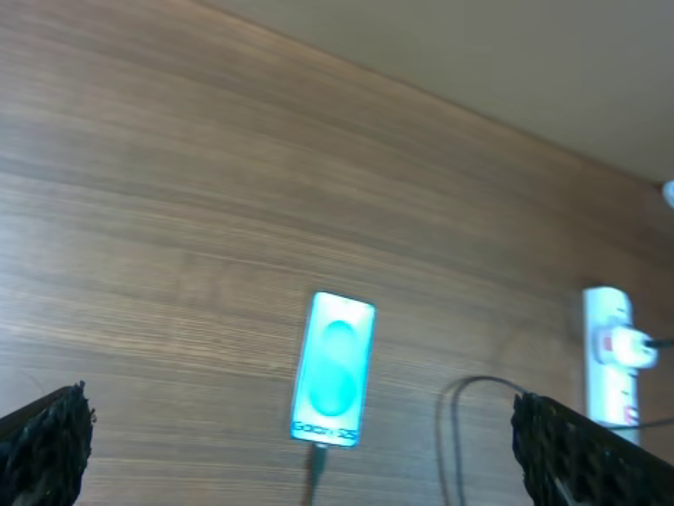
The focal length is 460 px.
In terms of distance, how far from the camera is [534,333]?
59.1cm

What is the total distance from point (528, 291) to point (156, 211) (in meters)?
0.466

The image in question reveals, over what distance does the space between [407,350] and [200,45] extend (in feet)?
1.330

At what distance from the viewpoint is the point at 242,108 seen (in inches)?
19.40

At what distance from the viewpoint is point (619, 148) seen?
699mm

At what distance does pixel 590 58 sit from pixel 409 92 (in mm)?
208

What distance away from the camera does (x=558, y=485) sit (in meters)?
0.087

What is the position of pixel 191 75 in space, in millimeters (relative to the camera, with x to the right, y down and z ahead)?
(-156, -190, 477)

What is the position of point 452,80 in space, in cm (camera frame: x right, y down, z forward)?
(14.7, -22.0, 59.0)

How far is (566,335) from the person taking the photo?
0.614 m

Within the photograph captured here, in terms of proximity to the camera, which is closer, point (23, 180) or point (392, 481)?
point (23, 180)

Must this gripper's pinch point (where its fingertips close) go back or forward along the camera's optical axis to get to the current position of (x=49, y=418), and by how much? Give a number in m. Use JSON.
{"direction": "back", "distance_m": 0.017}

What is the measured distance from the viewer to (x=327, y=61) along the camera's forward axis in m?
0.557

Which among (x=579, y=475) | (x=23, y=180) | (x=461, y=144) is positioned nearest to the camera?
(x=579, y=475)

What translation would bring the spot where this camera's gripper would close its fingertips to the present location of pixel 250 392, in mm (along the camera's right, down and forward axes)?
(-76, 98, 330)

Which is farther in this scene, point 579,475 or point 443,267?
point 443,267

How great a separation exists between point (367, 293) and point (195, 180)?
0.711 ft

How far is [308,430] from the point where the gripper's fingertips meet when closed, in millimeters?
366

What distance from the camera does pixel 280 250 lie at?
47.1cm

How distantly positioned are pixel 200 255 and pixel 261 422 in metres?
0.169

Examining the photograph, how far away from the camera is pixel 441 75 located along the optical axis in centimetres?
58.3

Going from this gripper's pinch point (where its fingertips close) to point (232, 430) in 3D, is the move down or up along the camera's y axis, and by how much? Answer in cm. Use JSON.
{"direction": "down", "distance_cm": 12.8}

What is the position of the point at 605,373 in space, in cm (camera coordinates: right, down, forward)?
(34.2, 15.3, 59.4)

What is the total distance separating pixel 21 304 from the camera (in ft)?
1.190

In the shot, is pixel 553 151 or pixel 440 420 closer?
pixel 440 420

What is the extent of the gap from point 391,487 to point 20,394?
0.351 metres

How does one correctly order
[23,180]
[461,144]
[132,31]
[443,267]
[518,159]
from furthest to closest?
[518,159], [461,144], [443,267], [132,31], [23,180]
